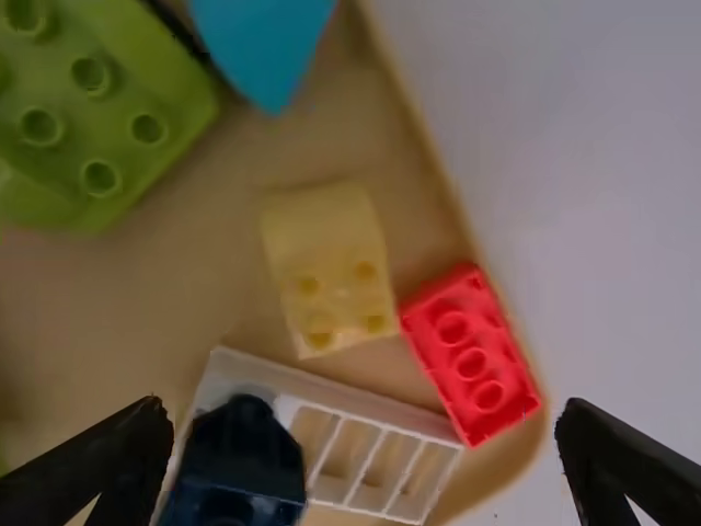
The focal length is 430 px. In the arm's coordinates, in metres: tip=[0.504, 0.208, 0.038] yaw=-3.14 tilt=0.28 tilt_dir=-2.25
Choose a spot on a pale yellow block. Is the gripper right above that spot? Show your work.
Pale yellow block: pixel (330, 270)
Where the gripper would land: (338, 346)
Gap right in the image ≈ -0.002 m
Gap up in the image ≈ 0.024 m
Image right, in the arm's axes = (cos(yaw), sin(yaw)) = (cos(-3.14), sin(-3.14)) = (-1.000, -0.002)
Image up, in the arm's axes = (-sin(yaw), cos(yaw)) = (0.002, -1.000)
Move = gap right × image right + gap up × image up = -0.002 × (-1.000, -0.002) + 0.024 × (0.002, -1.000) = (0.002, -0.024) m
New position = tip + move = (0.504, 0.208) + (0.002, -0.024) = (0.506, 0.184) m
Length of the move = √(0.002² + (-0.024)²) = 0.024 m
Lined up (within 0.02 m)? 0.024 ≥ 0.02, so no
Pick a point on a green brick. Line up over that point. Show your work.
Green brick: pixel (93, 122)
Where the gripper would land: (338, 346)
Gap right in the image ≈ -0.059 m
Gap up in the image ≈ 0.066 m
Image right, in the arm's axes = (cos(yaw), sin(yaw)) = (cos(-3.14), sin(-3.14)) = (-1.000, -0.002)
Image up, in the arm's axes = (-sin(yaw), cos(yaw)) = (0.002, -1.000)
Move = gap right × image right + gap up × image up = -0.059 × (-1.000, -0.002) + 0.066 × (0.002, -1.000) = (0.059, -0.066) m
New position = tip + move = (0.504, 0.208) + (0.059, -0.066) = (0.563, 0.142) m
Length of the move = √(0.059² + (-0.066)²) = 0.089 m
Lined up to begin with (within 0.02 m)? 0.089 ≥ 0.02, so no
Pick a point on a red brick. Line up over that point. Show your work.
Red brick: pixel (471, 354)
Where the gripper would land: (338, 346)
Gap right in the image ≈ 0.051 m
Gap up in the image ≈ -0.013 m
Image right, in the arm's axes = (cos(yaw), sin(yaw)) = (cos(-3.14), sin(-3.14)) = (-1.000, -0.002)
Image up, in the arm's axes = (-sin(yaw), cos(yaw)) = (0.002, -1.000)
Move = gap right × image right + gap up × image up = 0.051 × (-1.000, -0.002) + (-0.013) × (0.002, -1.000) = (-0.051, 0.013) m
New position = tip + move = (0.504, 0.208) + (-0.051, 0.013) = (0.453, 0.221) m
Length of the move = √((-0.051)² + 0.013²) = 0.053 m
Lined up to begin with (within 0.02 m)? 0.053 ≥ 0.02, so no
